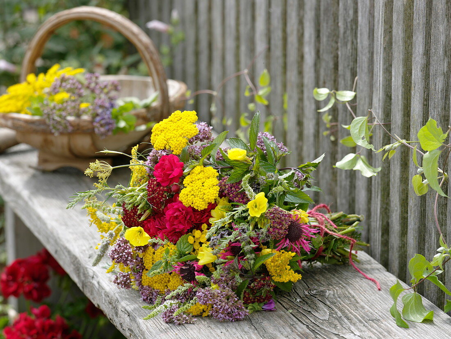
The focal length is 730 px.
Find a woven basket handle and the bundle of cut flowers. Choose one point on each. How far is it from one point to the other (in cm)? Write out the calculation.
Woven basket handle: at (112, 23), depth ≈ 128.9 cm
Bundle of cut flowers: at (212, 223), depth ≈ 82.2 cm
Difference in the image plane ≈ 36.7 cm
Depth difference = 128.9 - 82.2 = 46.7 cm
Distance = sqrt(difference in the image plane^2 + depth difference^2) = sqrt(36.7^2 + 46.7^2) = 59.4 cm
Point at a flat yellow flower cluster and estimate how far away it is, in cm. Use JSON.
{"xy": [162, 278], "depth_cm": 85.9}
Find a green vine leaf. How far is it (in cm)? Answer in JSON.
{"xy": [432, 170], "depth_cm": 76.8}
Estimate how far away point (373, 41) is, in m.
0.98
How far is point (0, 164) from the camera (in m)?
1.49
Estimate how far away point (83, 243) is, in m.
1.09
